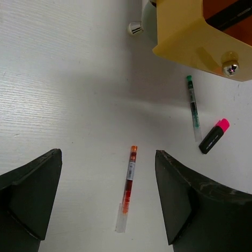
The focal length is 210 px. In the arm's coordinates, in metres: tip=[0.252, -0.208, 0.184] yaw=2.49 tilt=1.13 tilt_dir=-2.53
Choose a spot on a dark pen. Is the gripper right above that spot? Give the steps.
Dark pen: pixel (193, 104)
Going straight down, the gripper lands at: (45, 157)
Error right in the image ≈ 0.298 m
Error up in the image ≈ 0.117 m
Image right, in the arm's axes = (cos(yaw), sin(yaw)) = (cos(2.49), sin(2.49)) = (-0.795, 0.606)
Image up, in the arm's axes = (-sin(yaw), cos(yaw)) = (-0.606, -0.795)
Move = error right × image right + error up × image up = 0.298 × (-0.795, 0.606) + 0.117 × (-0.606, -0.795) = (-0.308, 0.088) m
Goal = tip + move = (0.252, -0.208) + (-0.308, 0.088) = (-0.056, -0.120) m
Length of the move = √((-0.308)² + 0.088²) = 0.320 m
Lined up (within 0.02 m)? 0.320 ≥ 0.02, so no
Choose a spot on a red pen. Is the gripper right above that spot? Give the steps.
Red pen: pixel (129, 183)
Going straight down, the gripper lands at: (45, 157)
Error right in the image ≈ 0.135 m
Error up in the image ≈ -0.039 m
Image right, in the arm's axes = (cos(yaw), sin(yaw)) = (cos(2.49), sin(2.49)) = (-0.795, 0.606)
Image up, in the arm's axes = (-sin(yaw), cos(yaw)) = (-0.606, -0.795)
Move = error right × image right + error up × image up = 0.135 × (-0.795, 0.606) + (-0.039) × (-0.606, -0.795) = (-0.084, 0.113) m
Goal = tip + move = (0.252, -0.208) + (-0.084, 0.113) = (0.168, -0.095) m
Length of the move = √((-0.084)² + 0.113²) = 0.141 m
Lined up (within 0.02 m)? 0.141 ≥ 0.02, so no
